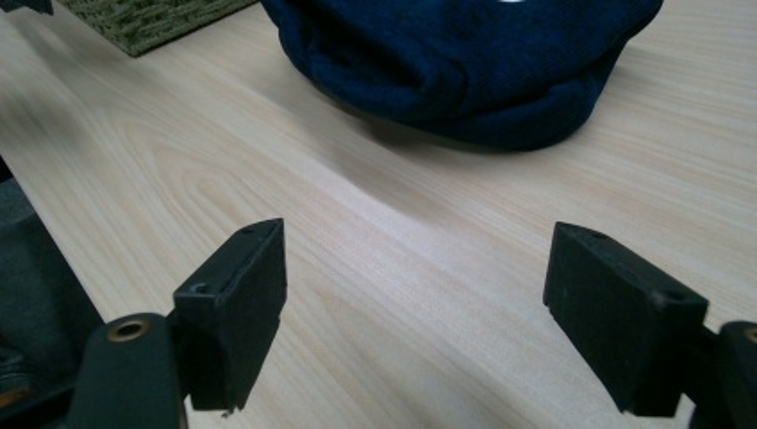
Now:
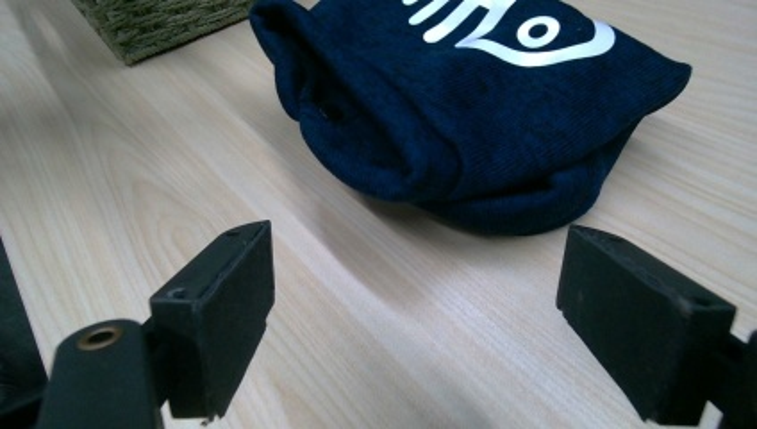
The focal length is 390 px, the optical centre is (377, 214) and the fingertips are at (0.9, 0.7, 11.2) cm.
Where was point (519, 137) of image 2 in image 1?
[516, 57]
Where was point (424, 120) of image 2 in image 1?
[429, 46]
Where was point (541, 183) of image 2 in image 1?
[542, 93]
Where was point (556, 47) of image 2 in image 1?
out of view
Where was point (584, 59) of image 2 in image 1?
out of view
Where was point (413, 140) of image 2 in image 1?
[422, 56]
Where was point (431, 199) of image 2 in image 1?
[443, 112]
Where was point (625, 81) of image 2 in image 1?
[606, 3]
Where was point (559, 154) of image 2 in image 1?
[554, 67]
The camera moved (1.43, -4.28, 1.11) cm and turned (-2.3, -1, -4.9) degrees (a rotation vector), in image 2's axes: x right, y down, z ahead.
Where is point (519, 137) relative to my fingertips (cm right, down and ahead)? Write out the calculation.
Same point in image 1: (516, 57)
Lens distortion: small
Without the rotation = (516, 57) rotated by (2.3, 1, 4.9) degrees = (540, 51)
Shift in y = 51 − 137 = -86 px
Pixels from centre = 51 − 214 = -163 px
Depth = (focal length × move down − pixels from centre × move ahead) / shift = (390 × (-4.28) − (-163) × 1.11) / (-86) = (-1669.2 − (-180.93)) / (-86) = -1488.27 / (-86) = 17.3 cm
Right of the camera = (x − centre x) × depth / focal length = (519 − 377) × 17.3 / 390 = 6.3 cm
Down from the camera = (y − centre y) × depth / focal length = (137 − 214) × 17.3 / 390 = -3.4 cm
From the fingertips = (right, down, depth) − fingertips = (6.3, -3.4, 17.3) − (0.9, 0.7, 11.2) = (5.4, -4.1, 6.1) cm
Would closing now pinch that exact spot? no
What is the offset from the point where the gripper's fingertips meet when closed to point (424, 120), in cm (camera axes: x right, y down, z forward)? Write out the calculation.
Same point in image 1: (429, 46)
Lens distortion: small
Without the rotation = (429, 46) rotated by (2.3, 1, 4.9) degrees = (452, 32)
Shift in y = 32 − 120 = -88 px
Pixels from centre = 32 − 214 = -182 px
Depth = (focal length × move down − pixels from centre × move ahead) / shift = (390 × (-4.28) − (-182) × 1.11) / (-88) = (-1669.2 − (-202.02)) / (-88) = -1467.18 / (-88) = 16.7 cm
Right of the camera = (x − centre x) × depth / focal length = (424 − 377) × 16.7 / 390 = 2.0 cm
Down from the camera = (y − centre y) × depth / focal length = (120 − 214) × 16.7 / 390 = -4.0 cm
From the fingertips = (right, down, depth) − fingertips = (2.0, -4.0, 16.7) − (0.9, 0.7, 11.2) = (1.1, -4.7, 5.5) cm
Would closing now pinch that exact spot? no
